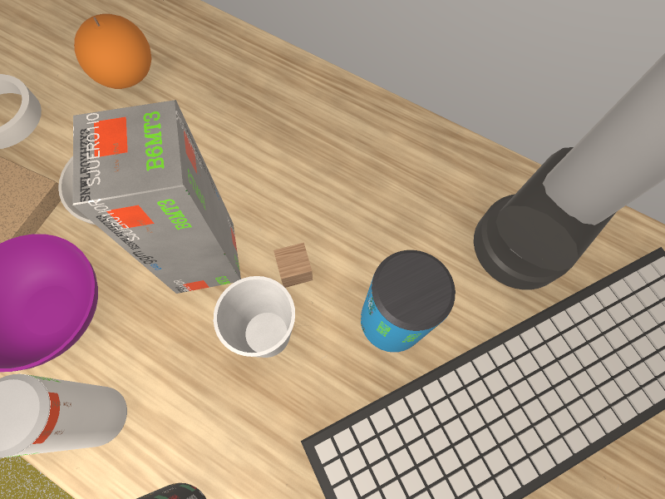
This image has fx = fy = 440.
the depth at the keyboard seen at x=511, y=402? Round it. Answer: 41 cm
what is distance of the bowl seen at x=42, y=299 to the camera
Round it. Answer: 45 cm
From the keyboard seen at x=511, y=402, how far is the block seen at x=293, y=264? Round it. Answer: 25 cm
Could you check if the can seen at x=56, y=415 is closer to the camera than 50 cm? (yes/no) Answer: yes
